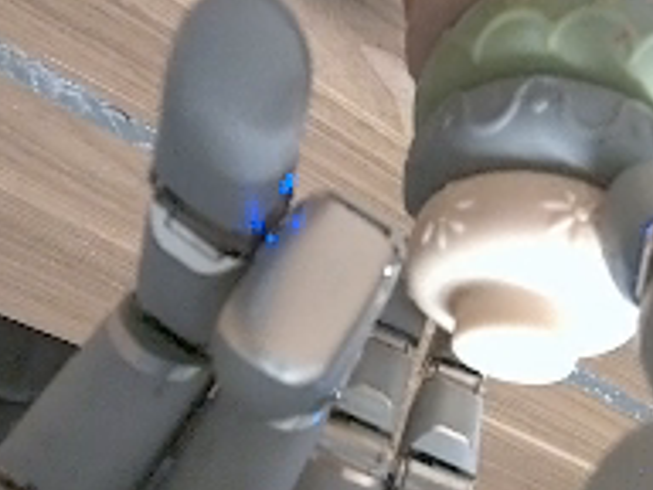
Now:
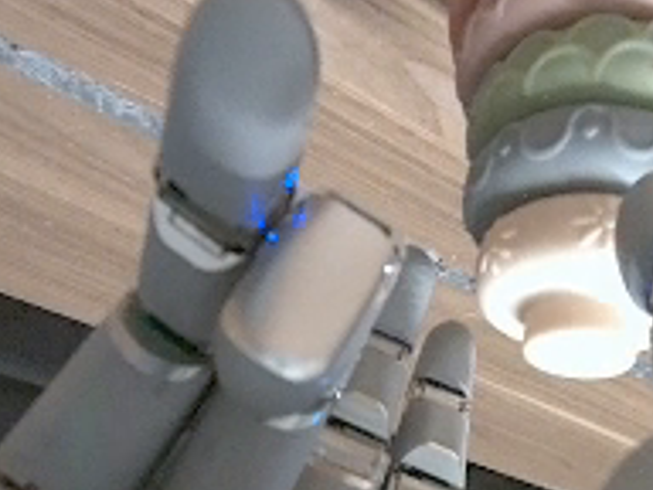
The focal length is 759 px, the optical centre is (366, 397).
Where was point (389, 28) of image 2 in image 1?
[344, 7]
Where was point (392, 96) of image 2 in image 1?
[349, 86]
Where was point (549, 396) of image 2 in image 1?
[515, 420]
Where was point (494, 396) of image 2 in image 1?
hidden
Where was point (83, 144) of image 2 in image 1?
[19, 128]
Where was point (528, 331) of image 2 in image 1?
[459, 324]
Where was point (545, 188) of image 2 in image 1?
[488, 163]
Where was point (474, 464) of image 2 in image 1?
out of view
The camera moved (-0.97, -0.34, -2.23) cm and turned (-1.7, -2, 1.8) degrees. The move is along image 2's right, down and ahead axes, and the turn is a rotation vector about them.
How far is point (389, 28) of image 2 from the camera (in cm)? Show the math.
In image 1: (344, 7)
Lens distortion: small, but non-square pixels can throw off triangulation
Depth by eye ~ 24.6 cm
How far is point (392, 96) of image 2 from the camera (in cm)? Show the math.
In image 1: (349, 86)
Lens distortion: small, but non-square pixels can throw off triangulation
Depth by eye ~ 27.5 cm
